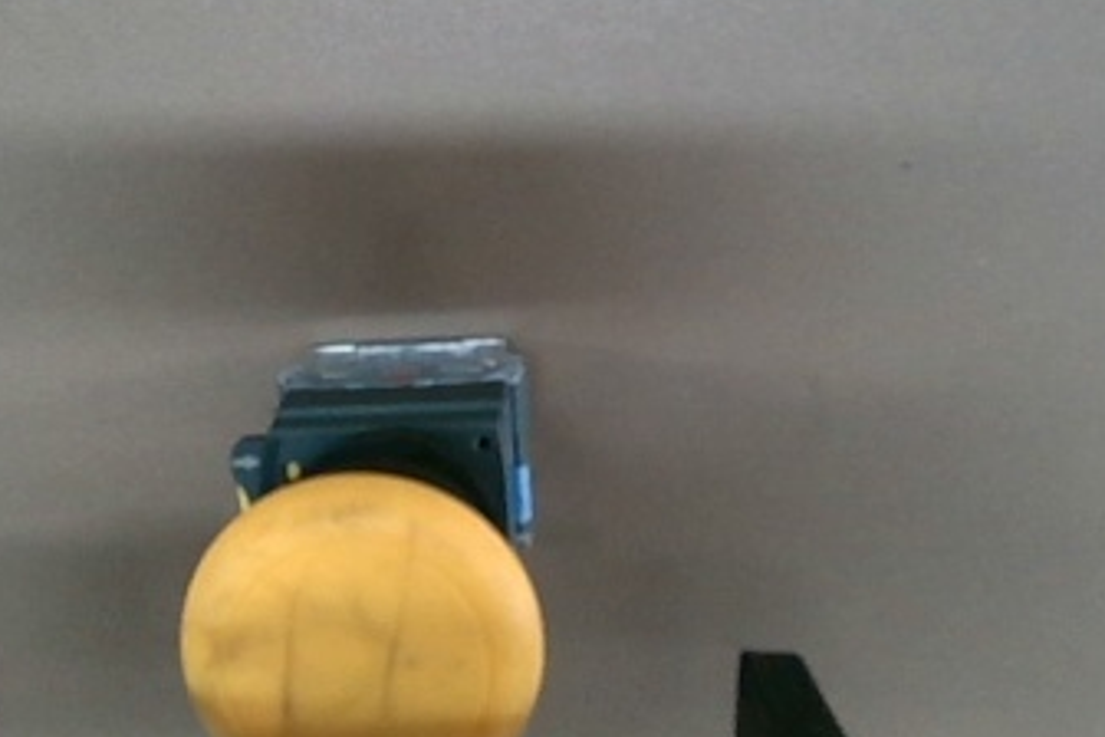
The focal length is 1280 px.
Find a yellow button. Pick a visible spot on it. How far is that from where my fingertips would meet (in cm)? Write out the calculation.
Where the fingertips would meet: pixel (375, 685), depth ≈ 16.4 cm
Yellow button: pixel (360, 626), depth ≈ 13.3 cm
Ahead = object depth - fingertip depth = 13.3 - 16.4 = -3.1 cm
Right of the fingertips ≈ 0.0 cm
Down from the fingertips ≈ -1.7 cm
Distance = √(ahead² + right² + down²) = √((-3.1)² + 0.0² + (-1.7)²) = 3.5 cm
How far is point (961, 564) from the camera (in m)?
0.211
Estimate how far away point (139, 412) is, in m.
0.211
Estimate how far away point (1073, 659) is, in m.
0.213
